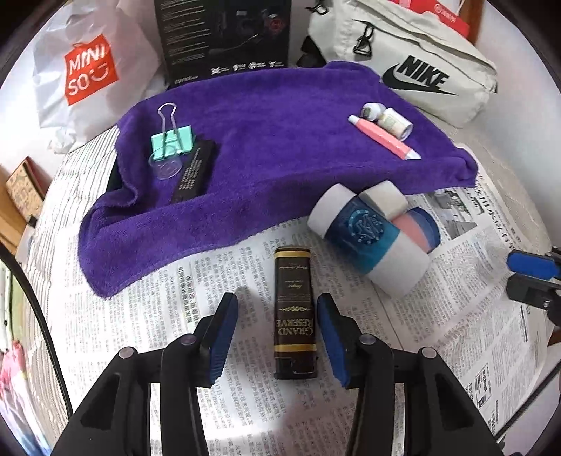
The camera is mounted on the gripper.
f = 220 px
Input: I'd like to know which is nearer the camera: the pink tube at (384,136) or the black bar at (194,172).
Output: The black bar, it seems.
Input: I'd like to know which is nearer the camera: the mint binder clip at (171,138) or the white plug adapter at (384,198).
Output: The white plug adapter, it seems.
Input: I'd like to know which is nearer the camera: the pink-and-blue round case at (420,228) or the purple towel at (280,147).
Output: The pink-and-blue round case, it seems.
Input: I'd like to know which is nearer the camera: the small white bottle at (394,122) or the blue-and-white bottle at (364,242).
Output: The blue-and-white bottle, it seems.
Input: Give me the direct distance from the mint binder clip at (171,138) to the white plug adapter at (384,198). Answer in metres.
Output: About 0.188m apart.
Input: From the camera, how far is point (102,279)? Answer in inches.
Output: Close to 4.4in.
